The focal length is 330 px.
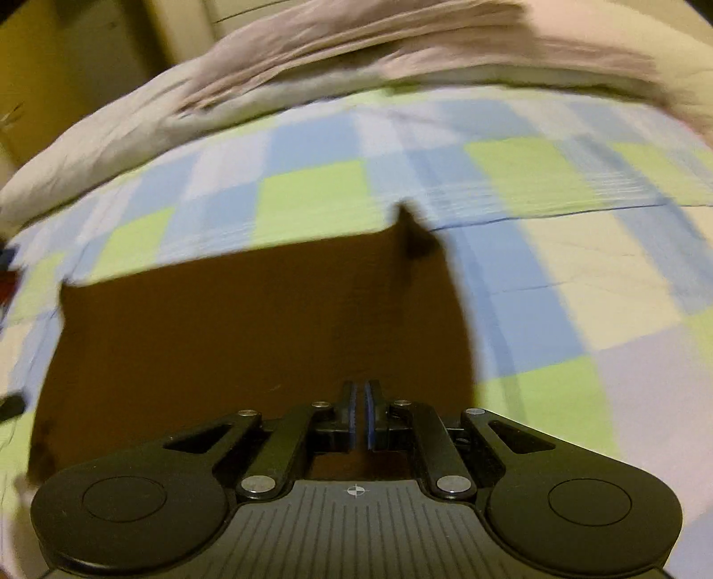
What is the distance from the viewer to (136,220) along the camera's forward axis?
438 mm

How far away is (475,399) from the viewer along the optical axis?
0.199m

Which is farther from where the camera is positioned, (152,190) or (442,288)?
(152,190)

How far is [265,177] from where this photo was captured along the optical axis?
418 millimetres

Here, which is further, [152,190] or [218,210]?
[152,190]

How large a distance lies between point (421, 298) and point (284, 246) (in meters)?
0.135

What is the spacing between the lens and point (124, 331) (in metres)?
0.273

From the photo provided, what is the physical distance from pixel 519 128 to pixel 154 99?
0.911 m

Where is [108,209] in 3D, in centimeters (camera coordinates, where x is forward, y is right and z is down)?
(50.0, -49.3, -20.1)

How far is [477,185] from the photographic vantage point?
339 mm

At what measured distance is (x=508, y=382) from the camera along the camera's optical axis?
7.97 inches

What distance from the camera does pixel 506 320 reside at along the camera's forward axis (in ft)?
0.760

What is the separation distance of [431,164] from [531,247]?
174mm

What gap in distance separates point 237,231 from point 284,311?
6.38 inches

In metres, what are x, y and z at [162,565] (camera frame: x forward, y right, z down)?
(0.032, -0.029, 0.038)

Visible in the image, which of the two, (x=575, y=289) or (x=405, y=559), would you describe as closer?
(x=405, y=559)

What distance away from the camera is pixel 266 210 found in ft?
1.224

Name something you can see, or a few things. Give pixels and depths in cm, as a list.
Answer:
- bed [356, 41]: 47.5 cm
